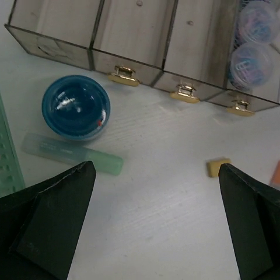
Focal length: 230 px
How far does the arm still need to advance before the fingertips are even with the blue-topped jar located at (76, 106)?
0.083m.
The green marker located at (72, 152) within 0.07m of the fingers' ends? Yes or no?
No.
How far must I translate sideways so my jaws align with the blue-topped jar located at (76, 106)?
Left: 0.080m.
